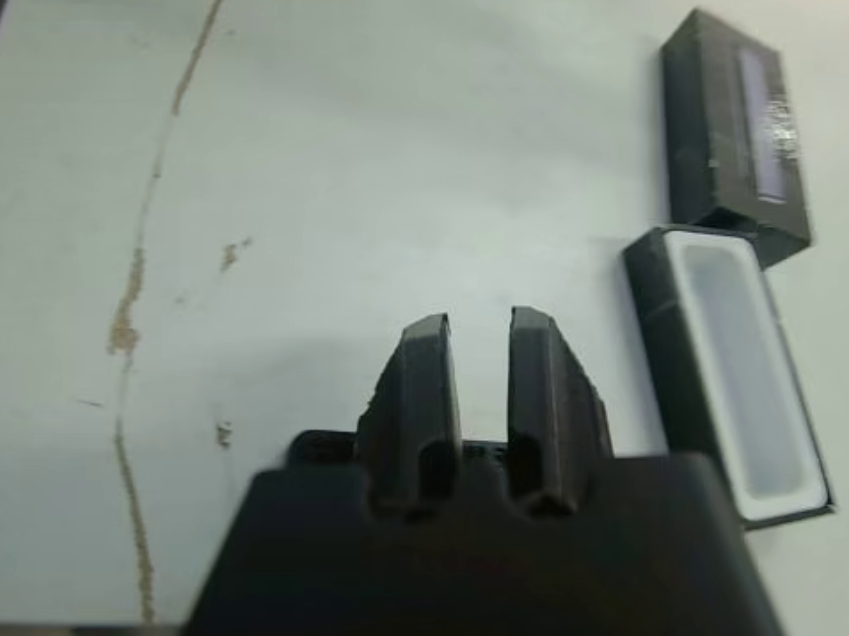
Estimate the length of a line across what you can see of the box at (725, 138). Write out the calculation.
Actual span ~ 6.2 cm
Endpoints: (667, 147), (796, 129)
Apparent span = sqrt((796 - 667)**2 + (147 - 129)**2) = 130 px
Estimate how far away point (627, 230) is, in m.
0.21
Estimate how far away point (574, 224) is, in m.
0.20
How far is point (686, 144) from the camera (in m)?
0.23
